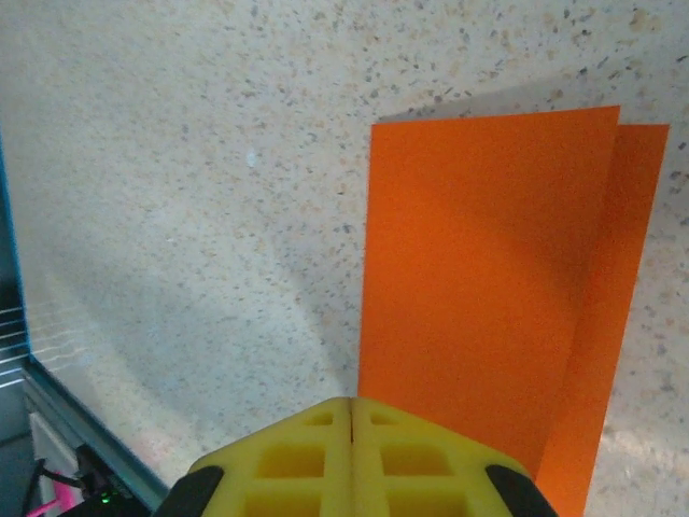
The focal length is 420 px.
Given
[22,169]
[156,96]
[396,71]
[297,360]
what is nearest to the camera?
[396,71]

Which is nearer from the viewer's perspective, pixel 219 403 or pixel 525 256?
pixel 525 256

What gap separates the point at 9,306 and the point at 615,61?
733 mm

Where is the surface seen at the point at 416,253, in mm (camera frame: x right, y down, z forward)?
(27, -4, 166)

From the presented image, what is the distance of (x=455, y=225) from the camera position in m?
0.15

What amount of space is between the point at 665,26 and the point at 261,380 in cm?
23.8

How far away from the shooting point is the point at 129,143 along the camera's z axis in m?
0.30

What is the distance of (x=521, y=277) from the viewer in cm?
13.9

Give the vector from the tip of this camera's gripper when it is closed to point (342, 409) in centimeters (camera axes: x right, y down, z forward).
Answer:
(-0.2, -0.6, -1.0)

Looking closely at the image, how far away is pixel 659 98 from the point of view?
0.12 metres

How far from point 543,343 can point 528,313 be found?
0.01m

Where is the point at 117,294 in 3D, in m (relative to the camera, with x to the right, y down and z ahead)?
(-0.196, 0.027, 0.360)

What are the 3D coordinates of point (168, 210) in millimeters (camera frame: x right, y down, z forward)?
(-121, -36, 286)

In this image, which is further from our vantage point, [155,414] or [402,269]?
[155,414]

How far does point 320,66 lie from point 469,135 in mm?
82

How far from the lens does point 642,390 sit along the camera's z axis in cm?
13.1

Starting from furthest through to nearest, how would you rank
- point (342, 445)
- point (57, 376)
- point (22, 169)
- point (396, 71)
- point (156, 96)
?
point (57, 376) > point (22, 169) > point (156, 96) > point (396, 71) > point (342, 445)

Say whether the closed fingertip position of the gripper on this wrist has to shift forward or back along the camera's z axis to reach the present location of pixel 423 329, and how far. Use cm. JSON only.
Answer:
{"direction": "forward", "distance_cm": 7.6}

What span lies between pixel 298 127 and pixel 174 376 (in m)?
0.22

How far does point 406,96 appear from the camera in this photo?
16.4 centimetres

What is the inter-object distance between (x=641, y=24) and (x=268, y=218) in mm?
169

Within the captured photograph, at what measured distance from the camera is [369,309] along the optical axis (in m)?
0.19

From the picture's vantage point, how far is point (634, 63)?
0.12 meters

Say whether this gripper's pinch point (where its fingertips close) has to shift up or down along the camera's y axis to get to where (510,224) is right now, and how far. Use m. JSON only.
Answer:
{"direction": "up", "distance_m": 0.047}

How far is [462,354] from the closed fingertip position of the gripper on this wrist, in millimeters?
78

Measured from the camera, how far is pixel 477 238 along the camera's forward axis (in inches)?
5.78

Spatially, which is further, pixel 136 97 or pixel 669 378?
pixel 136 97
